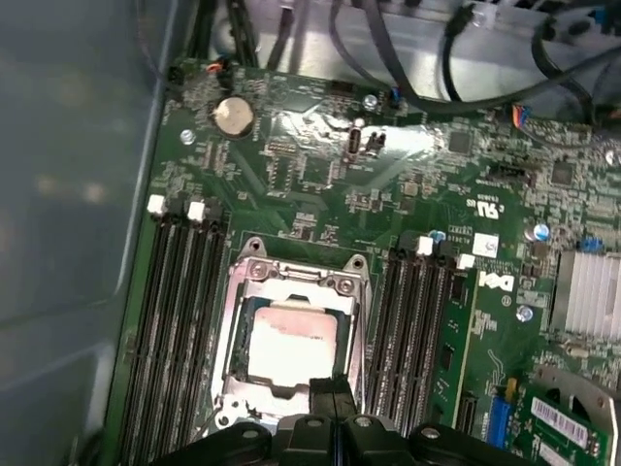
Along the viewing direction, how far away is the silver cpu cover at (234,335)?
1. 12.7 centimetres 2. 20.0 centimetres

2

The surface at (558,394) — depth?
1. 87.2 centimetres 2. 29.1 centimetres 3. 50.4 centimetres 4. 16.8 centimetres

4

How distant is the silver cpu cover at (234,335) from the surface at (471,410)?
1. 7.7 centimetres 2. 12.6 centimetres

2

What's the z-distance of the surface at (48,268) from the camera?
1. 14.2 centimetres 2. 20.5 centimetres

1

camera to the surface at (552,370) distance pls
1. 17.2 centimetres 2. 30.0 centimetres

1

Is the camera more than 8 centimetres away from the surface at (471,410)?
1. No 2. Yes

2

